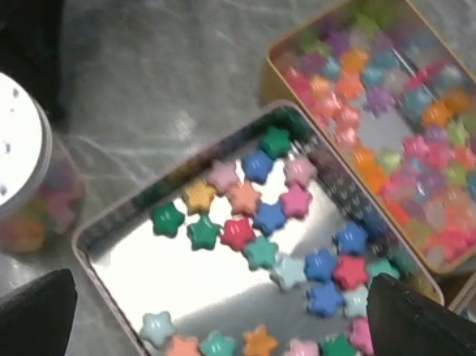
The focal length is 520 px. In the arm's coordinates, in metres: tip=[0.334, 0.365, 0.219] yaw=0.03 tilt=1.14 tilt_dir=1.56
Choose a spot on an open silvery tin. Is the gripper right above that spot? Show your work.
Open silvery tin: pixel (154, 264)
Going straight down, the gripper lands at: (206, 326)
Offset right in the image ≈ -0.037 m
Offset up in the image ≈ 0.041 m
Image right, in the arm's axes = (cos(yaw), sin(yaw)) = (cos(0.03), sin(0.03)) = (1.000, 0.030)
Image up, in the arm's axes = (-sin(yaw), cos(yaw)) = (-0.030, 1.000)
Move = offset right × image right + offset up × image up = -0.037 × (1.000, 0.030) + 0.041 × (-0.030, 1.000) = (-0.038, 0.040) m
New position = tip + move = (0.334, 0.365) + (-0.038, 0.040) = (0.296, 0.405) m
Length of the move = √((-0.038)² + 0.040²) = 0.055 m
Lined up (within 0.02 m)? 0.055 ≥ 0.02, so no
